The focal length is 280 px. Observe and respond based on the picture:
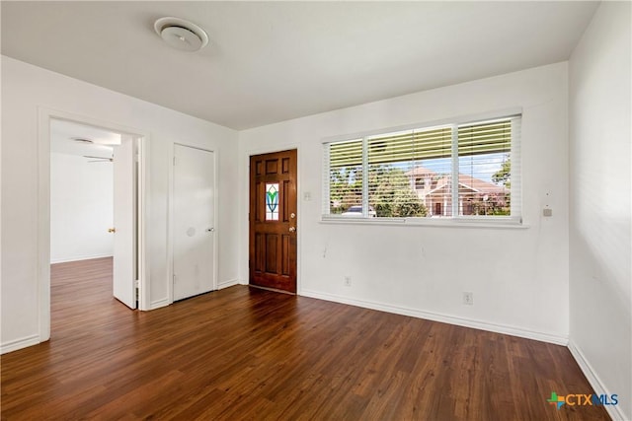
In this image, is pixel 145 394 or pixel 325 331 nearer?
pixel 145 394

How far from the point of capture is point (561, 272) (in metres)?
2.55

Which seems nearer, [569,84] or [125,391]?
[125,391]

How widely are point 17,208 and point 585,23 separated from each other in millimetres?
4704

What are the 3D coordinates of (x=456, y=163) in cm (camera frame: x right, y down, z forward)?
(150, -51, 305)

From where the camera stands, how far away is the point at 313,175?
156 inches

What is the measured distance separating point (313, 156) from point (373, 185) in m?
0.95

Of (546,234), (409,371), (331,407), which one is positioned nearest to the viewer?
(331,407)

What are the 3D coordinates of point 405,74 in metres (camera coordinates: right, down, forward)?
(0.86, -1.31, 2.75)

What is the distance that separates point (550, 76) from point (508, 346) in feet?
8.08

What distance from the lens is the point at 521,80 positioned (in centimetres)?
269

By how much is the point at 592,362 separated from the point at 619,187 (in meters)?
1.29

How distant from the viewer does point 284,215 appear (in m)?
4.24

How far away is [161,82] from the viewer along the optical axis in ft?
9.55

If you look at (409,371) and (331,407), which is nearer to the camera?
(331,407)

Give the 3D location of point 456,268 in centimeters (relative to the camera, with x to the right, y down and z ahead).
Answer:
(148, 61, 300)

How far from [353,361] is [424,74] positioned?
2.68 meters

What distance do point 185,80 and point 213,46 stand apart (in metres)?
0.78

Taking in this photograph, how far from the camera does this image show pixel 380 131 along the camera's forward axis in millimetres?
3449

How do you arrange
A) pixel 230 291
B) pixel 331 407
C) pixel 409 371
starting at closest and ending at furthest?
pixel 331 407 < pixel 409 371 < pixel 230 291

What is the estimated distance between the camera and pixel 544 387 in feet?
6.40

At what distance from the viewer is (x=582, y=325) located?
7.29ft

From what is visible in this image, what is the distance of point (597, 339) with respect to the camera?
1926mm
